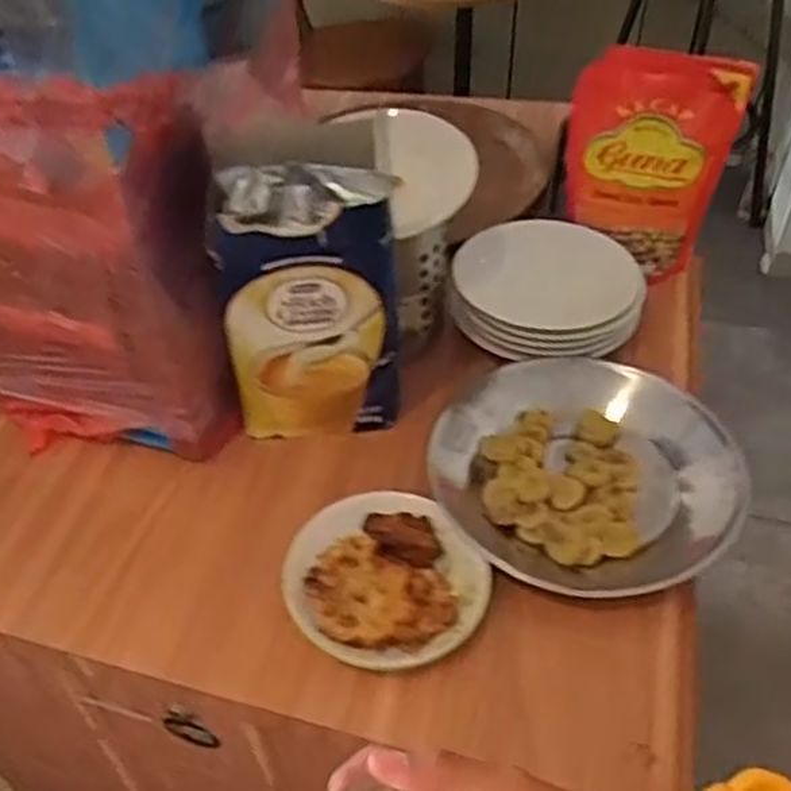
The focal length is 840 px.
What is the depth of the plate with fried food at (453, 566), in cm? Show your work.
Edge pixels: (279, 582), (492, 580)
Real size: about 14.3 cm
Apparent size = sqrt((492 - 279)^2 + (582 - 580)^2) = 213 px
Depth = focal length * real size / apparent size = 840 * 14.3 / 213 = 56.4 cm
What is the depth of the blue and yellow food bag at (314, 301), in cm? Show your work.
Edge pixels: (302, 164), (302, 436)
Real size: about 20.0 cm
Apparent size = 436 - 164 = 272 px
Depth = focal length * real size / apparent size = 840 * 20.0 / 272 = 61.8 cm
